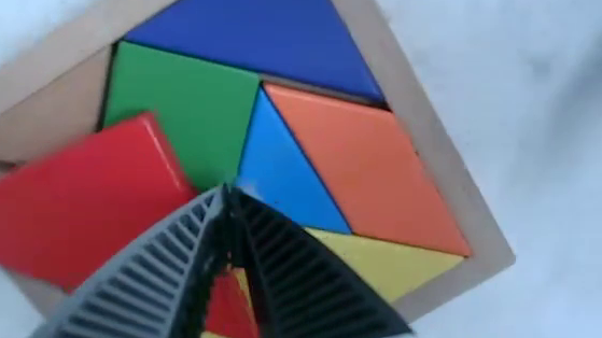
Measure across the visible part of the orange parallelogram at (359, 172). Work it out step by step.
Physical size ≈ 2.6 cm
Endpoints: (329, 192), (411, 141)
Size in pixels = √((411 − 329)² + (192 − 141)²) = 97 px
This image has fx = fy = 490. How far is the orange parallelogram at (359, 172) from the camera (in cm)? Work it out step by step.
Depth = focal length × physical size ÷ size in pixels = 490 × 2.6 ÷ 97 = 13.1 cm
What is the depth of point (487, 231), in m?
0.140
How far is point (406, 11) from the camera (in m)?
0.131
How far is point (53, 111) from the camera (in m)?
0.126
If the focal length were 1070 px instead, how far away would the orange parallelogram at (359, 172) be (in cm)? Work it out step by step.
Depth = focal length × physical size ÷ size in pixels = 1070 × 2.6 ÷ 97 = 28.7 cm
